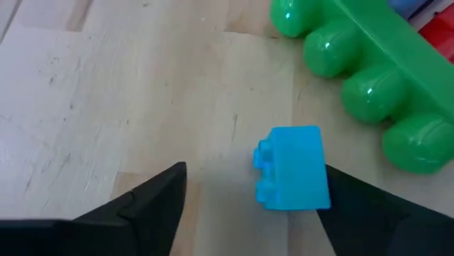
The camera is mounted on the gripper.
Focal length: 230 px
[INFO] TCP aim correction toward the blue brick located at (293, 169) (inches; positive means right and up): (+0.5, +0.5)
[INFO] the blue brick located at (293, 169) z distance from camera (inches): 3.4
